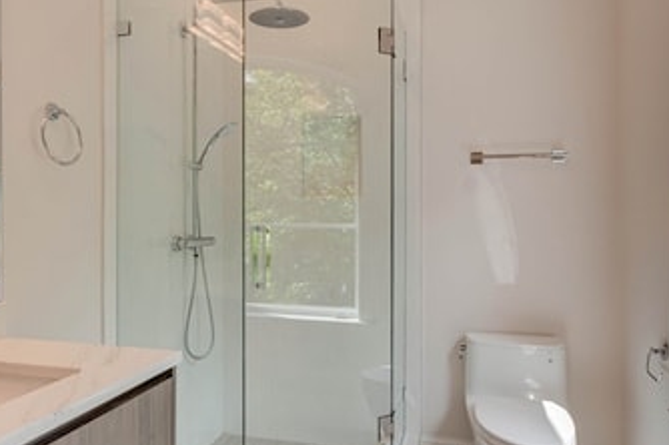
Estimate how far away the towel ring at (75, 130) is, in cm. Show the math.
Endpoints: (60, 105), (60, 166)
Physical size ≈ 19.9 cm
Apparent size = 166 - 105 = 61 px
Focal length ≈ 560 px
Distance = focal length * physical size / apparent size = 560 * 19.9 / 61 = 182.7 cm
